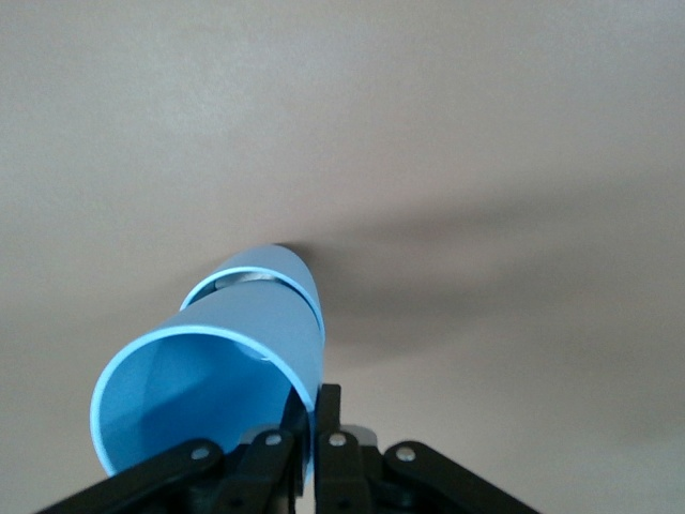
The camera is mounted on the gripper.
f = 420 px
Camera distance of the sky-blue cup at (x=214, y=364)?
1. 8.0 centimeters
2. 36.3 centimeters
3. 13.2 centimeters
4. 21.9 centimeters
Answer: 4.
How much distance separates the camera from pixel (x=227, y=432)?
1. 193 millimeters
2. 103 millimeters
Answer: 1.
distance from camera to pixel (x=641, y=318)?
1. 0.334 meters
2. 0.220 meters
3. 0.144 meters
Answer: 1.
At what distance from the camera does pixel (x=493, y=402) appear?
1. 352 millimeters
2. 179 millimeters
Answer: 1.
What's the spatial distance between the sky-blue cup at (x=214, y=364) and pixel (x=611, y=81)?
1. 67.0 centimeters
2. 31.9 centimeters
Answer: 2.
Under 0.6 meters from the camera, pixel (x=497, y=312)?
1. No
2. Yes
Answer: 2.
